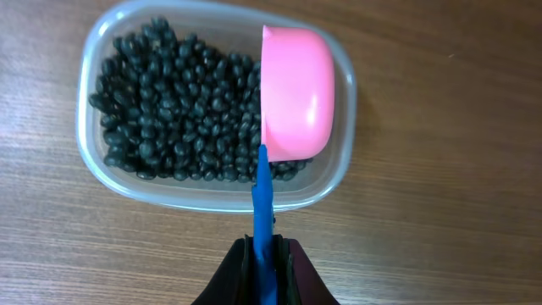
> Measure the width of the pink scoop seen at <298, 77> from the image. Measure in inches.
Around 1.4 inches, I'd say.
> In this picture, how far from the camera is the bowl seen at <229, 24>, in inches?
The depth is 6.5 inches.
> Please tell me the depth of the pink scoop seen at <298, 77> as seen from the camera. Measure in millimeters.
I'd estimate 127 millimeters.
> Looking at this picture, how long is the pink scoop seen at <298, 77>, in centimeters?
Maybe 6.5 centimeters.
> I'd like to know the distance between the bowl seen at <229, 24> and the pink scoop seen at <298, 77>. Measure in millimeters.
roughly 68 millimeters
